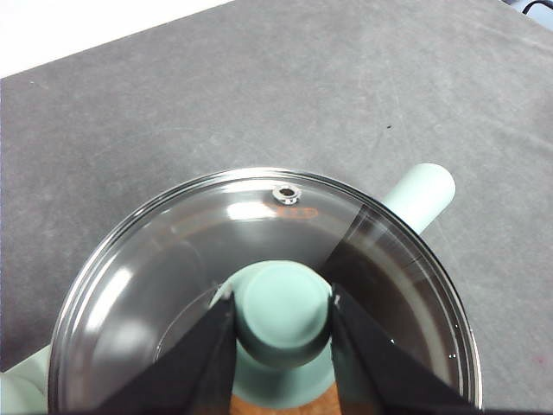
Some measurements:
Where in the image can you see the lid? (x=174, y=260)
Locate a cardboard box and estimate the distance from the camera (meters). I can't tell, because I don't see any cardboard box.
